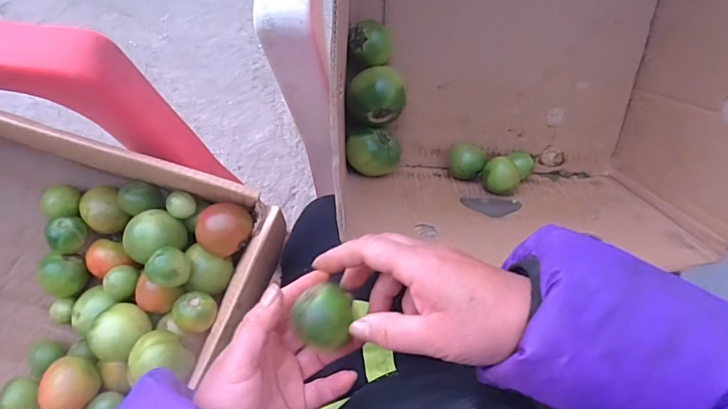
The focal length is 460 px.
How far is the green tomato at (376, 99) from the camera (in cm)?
50.8
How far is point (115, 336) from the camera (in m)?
0.43
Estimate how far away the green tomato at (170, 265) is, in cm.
44.4
